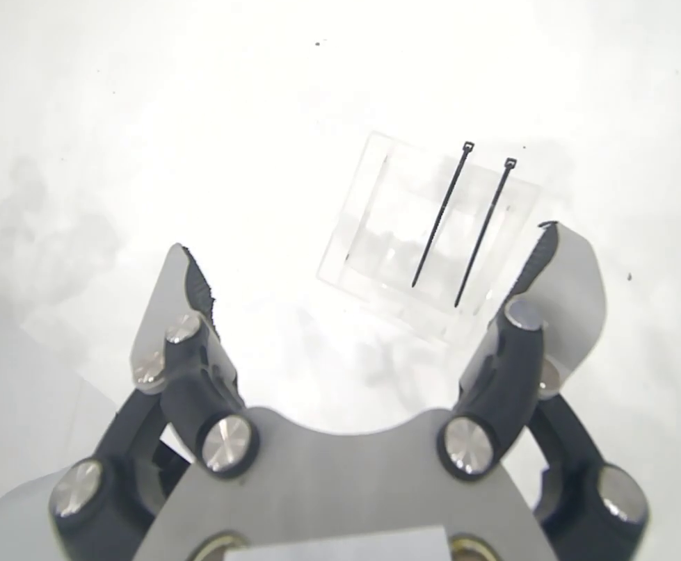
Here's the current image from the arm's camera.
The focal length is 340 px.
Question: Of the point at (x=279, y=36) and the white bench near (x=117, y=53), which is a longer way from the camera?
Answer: Measured from the camera, the farther of the point at (x=279, y=36) and the white bench near (x=117, y=53) is the white bench near (x=117, y=53).

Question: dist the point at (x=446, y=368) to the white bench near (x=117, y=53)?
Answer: The distance separating the point at (x=446, y=368) and the white bench near (x=117, y=53) is roughly 37.6 cm.

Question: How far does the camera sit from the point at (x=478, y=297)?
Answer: In camera coordinates, the point at (x=478, y=297) has a depth of 19.5 cm.

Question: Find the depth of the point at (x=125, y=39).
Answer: From where the picture was taken, the point at (x=125, y=39) is about 25.2 cm away.

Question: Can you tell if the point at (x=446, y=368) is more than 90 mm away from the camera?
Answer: yes

